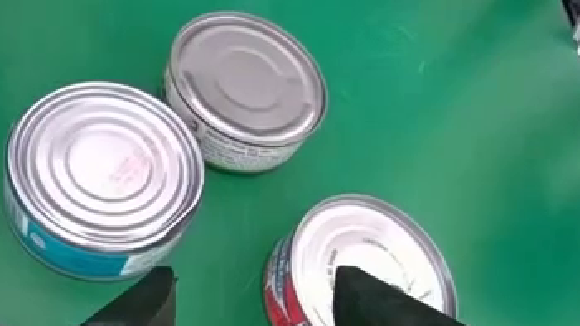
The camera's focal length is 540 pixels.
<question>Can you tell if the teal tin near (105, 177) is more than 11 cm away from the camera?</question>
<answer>yes</answer>
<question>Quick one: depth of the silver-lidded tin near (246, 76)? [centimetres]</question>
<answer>The camera is 27.8 cm from the silver-lidded tin near (246, 76).</answer>
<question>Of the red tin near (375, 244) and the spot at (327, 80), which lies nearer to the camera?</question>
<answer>The red tin near (375, 244) is the nearer one.</answer>
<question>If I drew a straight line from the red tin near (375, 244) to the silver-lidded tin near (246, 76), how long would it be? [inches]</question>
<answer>~4.1 in</answer>
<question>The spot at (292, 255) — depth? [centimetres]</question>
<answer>Approximately 23.0 cm.</answer>
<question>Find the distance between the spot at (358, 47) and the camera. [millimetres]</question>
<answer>Approximately 384 mm.</answer>
